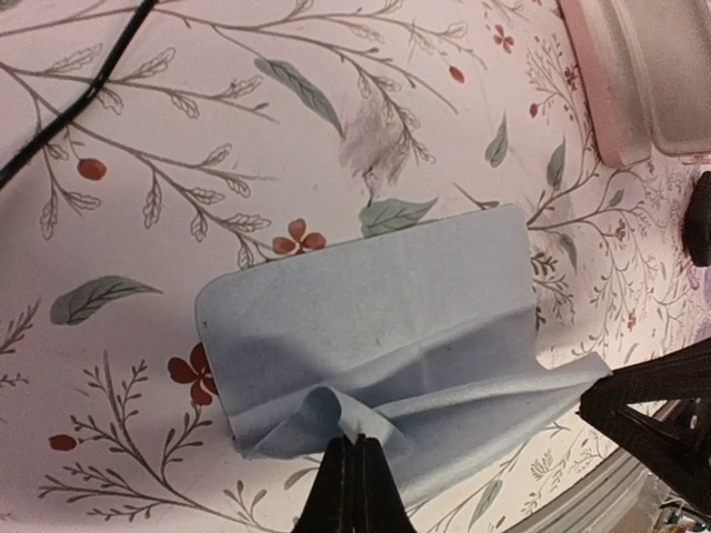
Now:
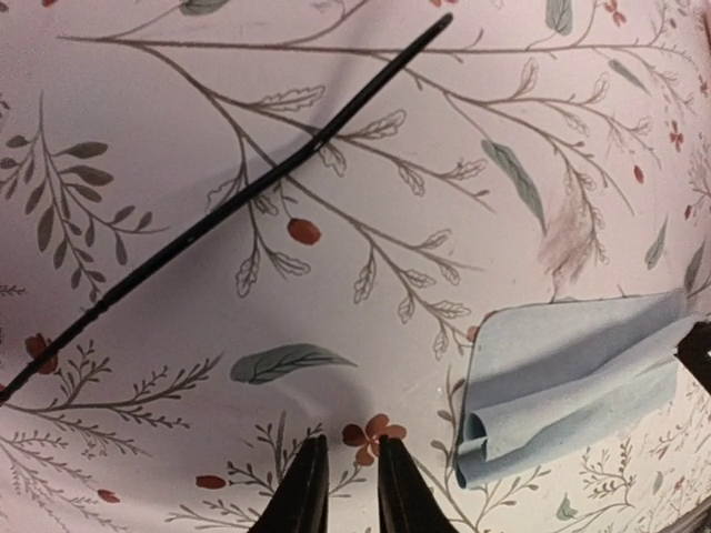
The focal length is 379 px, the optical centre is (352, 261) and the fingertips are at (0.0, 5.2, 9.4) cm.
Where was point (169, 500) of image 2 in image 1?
[33, 471]
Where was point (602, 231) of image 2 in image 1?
[418, 130]
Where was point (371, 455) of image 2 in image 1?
[207, 393]
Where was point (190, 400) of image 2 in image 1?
[23, 352]
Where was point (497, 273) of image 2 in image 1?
[293, 181]
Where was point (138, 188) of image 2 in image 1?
out of view
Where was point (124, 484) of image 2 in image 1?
out of view
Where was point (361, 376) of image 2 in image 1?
[170, 304]
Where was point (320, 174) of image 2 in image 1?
[101, 116]
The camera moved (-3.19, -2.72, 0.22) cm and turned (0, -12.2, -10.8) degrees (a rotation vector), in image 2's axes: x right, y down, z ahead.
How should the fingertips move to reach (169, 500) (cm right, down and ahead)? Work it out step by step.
Same point in image 1: (33, 471)
Lens distortion: too large to triangulate
Depth by eye ≈ 9.1 cm
Right of the camera ≈ -5.6 cm
Down from the camera ≈ 7.3 cm
Offset = (right, down, depth) - fingertips = (-5.6, 7.3, 9.1) - (0.0, 5.2, 9.4) = (-5.6, 2.1, -0.3) cm
Is that point where the fingertips would close? no
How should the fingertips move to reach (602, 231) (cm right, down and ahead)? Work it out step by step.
Same point in image 1: (418, 130)
Lens distortion: large, but it mostly cancels out here
Without the rotation = (418, 130) rotated by (0, 12.2, 10.8) degrees = (531, 144)
Shift in y = 144 - 231 = -87 px
Pixels from centre = 144 - 261 = -117 px
Depth = (focal length × move down - pixels from centre × move ahead) / shift = (379 × (-2.72) - (-117) × 0.22) / (-87) = (-1030.88 - (-25.74)) / (-87) = -1005.14 / (-87) = 11.6 cm
Right of the camera ≈ 9.0 cm
Down from the camera ≈ -1.1 cm
Offset = (right, down, depth) - fingertips = (9.0, -1.1, 11.6) - (0.0, 5.2, 9.4) = (9.0, -6.3, 2.2) cm
Is that point where the fingertips would close? no
